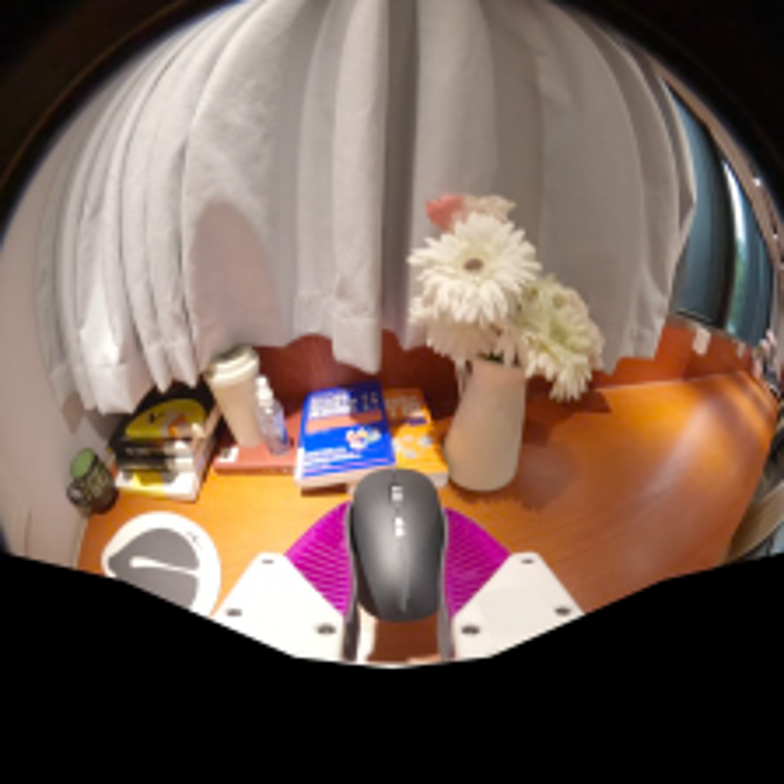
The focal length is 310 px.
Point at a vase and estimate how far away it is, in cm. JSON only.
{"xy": [484, 435], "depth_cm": 40.3}
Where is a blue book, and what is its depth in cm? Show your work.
Location: (344, 432)
Endpoints: (300, 442), (386, 427)
Apparent size = sqrt((386 - 300)^2 + (442 - 427)^2) = 87 px
Physical size ≈ 13.9 cm
Depth = focal length * physical size / apparent size = 310 * 13.9 / 87 = 49.5 cm
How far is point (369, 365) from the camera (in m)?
0.376
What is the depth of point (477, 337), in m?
0.302
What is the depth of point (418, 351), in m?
0.571
